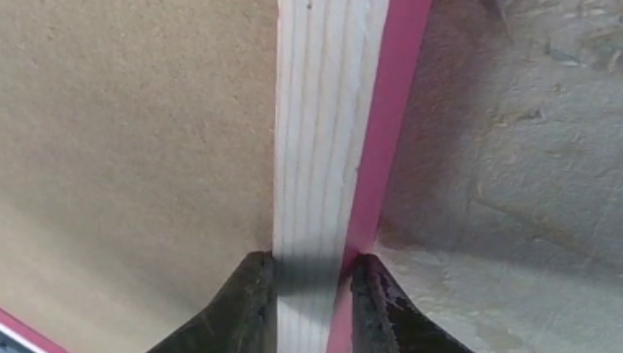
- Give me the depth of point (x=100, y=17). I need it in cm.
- 13.9 cm
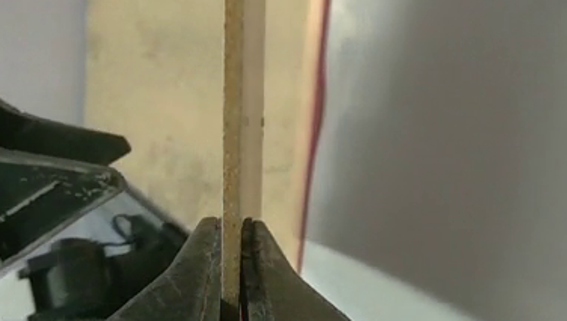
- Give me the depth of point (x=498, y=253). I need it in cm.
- 36.2 cm
